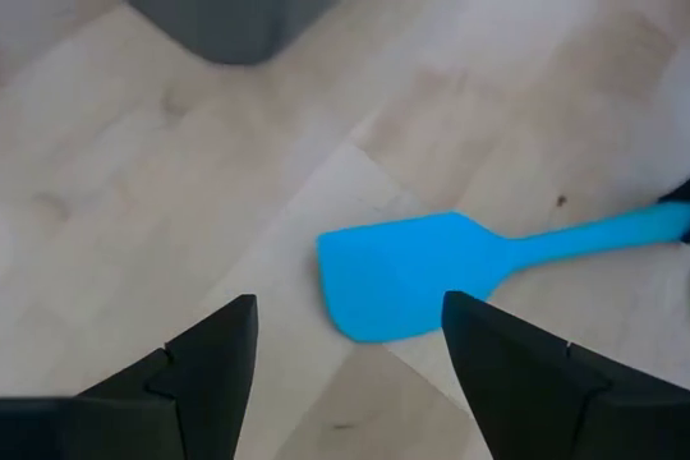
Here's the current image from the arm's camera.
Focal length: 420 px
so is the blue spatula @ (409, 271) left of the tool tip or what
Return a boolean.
False

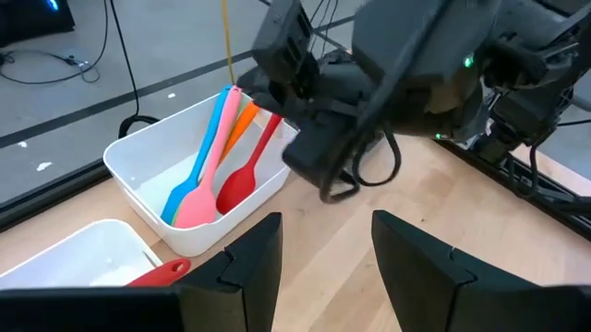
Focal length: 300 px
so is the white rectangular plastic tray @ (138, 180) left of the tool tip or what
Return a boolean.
True

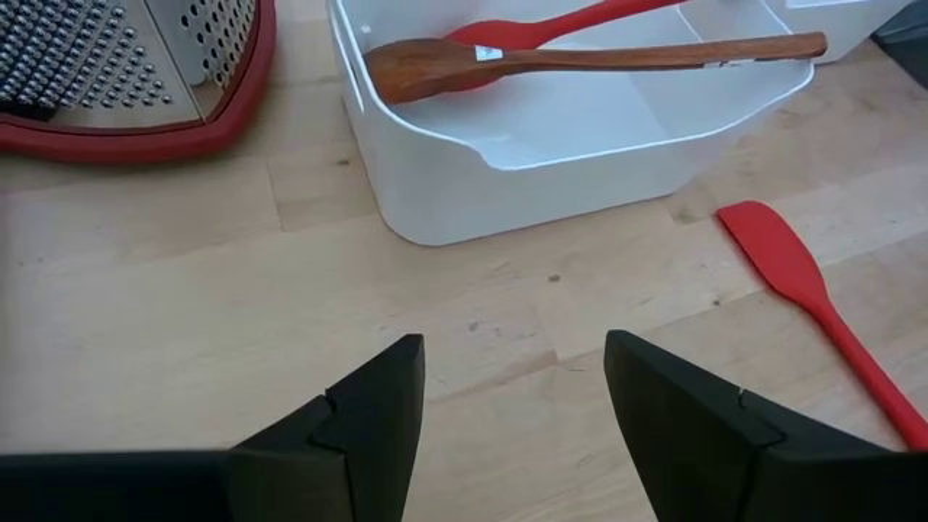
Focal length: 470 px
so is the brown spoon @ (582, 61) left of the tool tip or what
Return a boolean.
False

